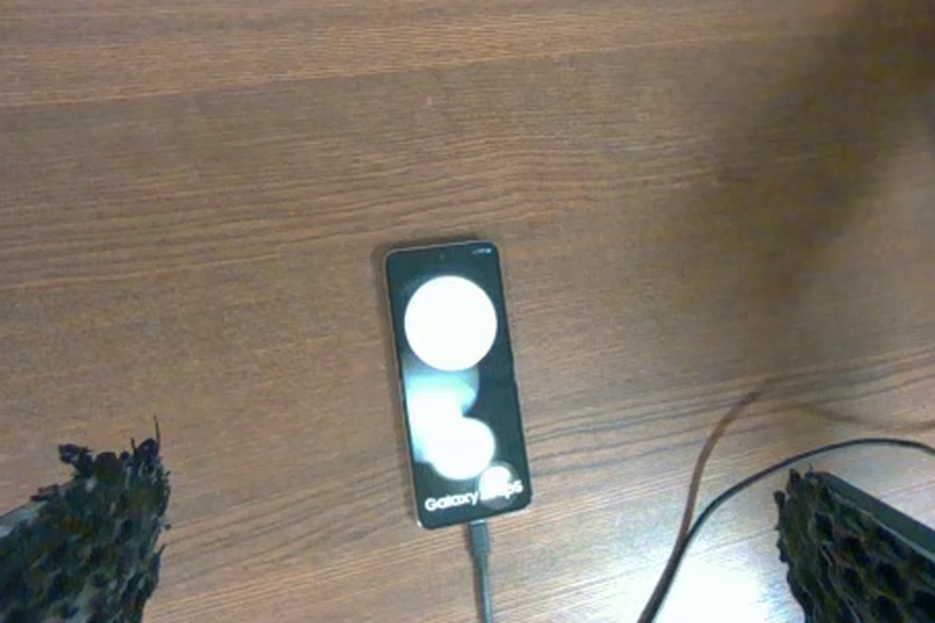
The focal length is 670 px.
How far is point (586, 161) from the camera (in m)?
0.449
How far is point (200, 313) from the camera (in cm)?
37.8
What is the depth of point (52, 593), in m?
0.076
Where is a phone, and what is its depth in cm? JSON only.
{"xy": [446, 276], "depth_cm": 40.7}
